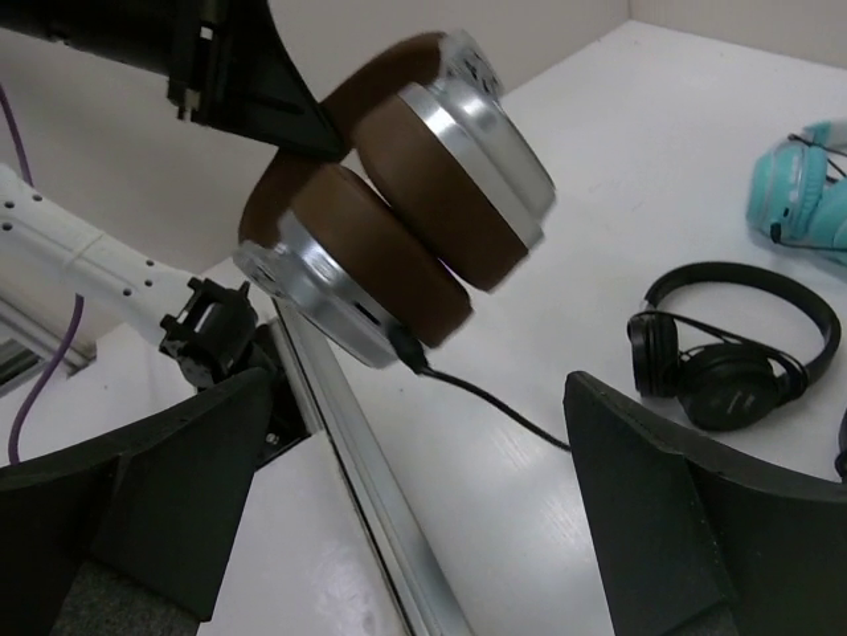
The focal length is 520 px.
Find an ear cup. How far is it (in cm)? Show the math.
Location: (342, 212)
Edge pixels: (311, 180), (453, 330)
Size in the image = sqrt((453 - 311)^2 + (330 - 180)^2) = 207 px
Physical size: about 7.8 cm
Depth = focal length * physical size / size in the image = 520 * 7.8 / 207 = 19.6 cm
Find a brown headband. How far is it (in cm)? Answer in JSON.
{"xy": [413, 60], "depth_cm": 28.2}
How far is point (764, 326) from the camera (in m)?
0.444
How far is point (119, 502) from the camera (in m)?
0.079
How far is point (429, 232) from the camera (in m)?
0.186
